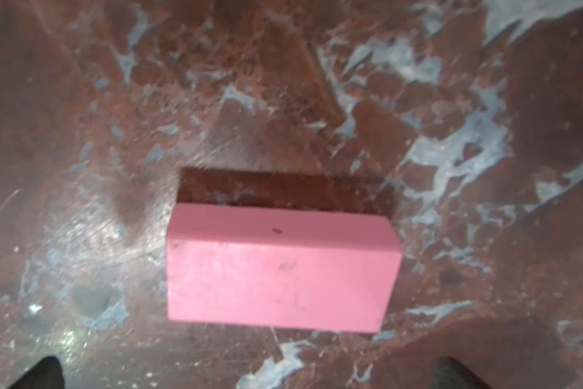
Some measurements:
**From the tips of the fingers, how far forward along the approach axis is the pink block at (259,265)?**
13 mm

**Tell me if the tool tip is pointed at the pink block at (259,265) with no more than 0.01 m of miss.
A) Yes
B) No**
B

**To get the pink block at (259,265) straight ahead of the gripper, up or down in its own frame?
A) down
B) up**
B

